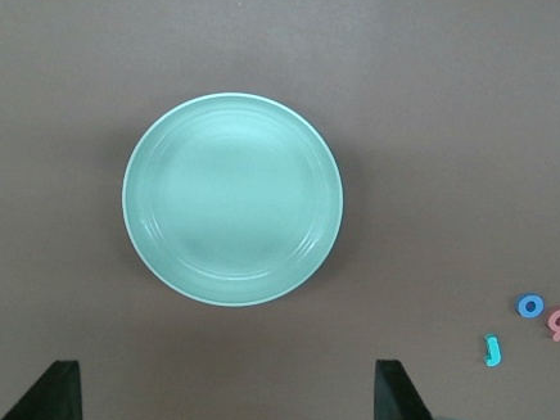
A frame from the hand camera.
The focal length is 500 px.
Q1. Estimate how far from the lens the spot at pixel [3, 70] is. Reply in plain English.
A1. Its depth is about 43 cm.

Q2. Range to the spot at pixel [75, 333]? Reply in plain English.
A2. That's 50 cm.

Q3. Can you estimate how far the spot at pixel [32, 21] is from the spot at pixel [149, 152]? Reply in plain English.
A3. Somewhere around 16 cm.

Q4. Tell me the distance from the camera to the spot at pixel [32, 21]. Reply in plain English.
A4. Looks like 42 cm.

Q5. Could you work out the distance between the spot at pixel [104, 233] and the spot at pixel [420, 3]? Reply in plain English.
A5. Straight line: 36 cm.

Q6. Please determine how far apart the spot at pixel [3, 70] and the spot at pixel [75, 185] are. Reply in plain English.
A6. That's roughly 12 cm.

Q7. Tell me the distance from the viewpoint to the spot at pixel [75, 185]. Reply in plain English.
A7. About 46 cm from the camera.

